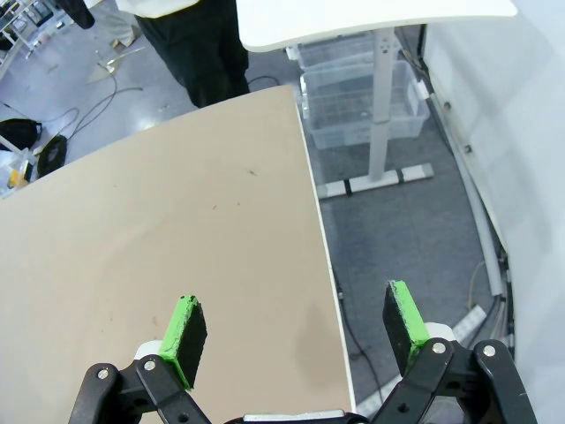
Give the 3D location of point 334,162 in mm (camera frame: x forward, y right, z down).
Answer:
(1486, 223, -265)

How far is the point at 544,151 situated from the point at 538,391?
83.4cm

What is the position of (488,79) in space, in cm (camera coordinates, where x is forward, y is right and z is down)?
(101.0, 80.0, -55.2)

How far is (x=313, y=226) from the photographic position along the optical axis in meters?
0.35

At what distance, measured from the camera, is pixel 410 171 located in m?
1.38

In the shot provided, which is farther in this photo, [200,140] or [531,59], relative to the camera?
[531,59]

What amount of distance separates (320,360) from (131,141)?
453mm

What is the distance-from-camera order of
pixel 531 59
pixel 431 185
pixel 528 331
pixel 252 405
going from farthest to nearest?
1. pixel 431 185
2. pixel 528 331
3. pixel 531 59
4. pixel 252 405

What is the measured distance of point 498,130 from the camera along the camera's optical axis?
1.04 metres

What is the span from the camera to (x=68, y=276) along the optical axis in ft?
1.35

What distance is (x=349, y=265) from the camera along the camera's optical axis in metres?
1.30

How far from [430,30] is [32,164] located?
3.17 m

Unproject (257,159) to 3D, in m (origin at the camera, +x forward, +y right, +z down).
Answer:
(0.413, -0.038, -0.077)

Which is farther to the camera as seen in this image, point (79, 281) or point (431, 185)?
point (431, 185)

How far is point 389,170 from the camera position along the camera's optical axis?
1.41 m

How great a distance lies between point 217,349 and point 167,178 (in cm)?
25.0

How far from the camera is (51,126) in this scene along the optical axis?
90.14 inches

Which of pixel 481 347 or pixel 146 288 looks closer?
pixel 481 347

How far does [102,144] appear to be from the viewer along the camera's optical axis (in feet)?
6.34

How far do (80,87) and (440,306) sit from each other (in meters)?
3.29

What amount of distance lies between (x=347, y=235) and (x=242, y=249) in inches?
40.74

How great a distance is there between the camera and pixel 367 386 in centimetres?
108.1

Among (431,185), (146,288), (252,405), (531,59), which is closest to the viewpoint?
(252,405)
